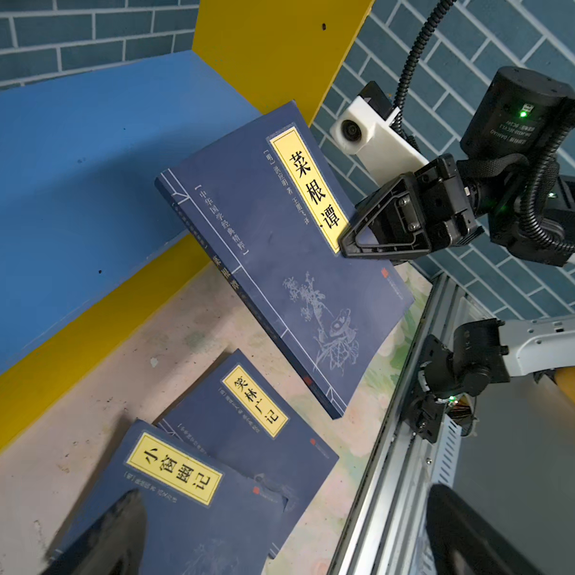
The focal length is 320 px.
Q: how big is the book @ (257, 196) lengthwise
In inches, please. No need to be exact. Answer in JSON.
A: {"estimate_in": 7}
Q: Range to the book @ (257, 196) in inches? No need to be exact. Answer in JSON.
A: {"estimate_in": 9}
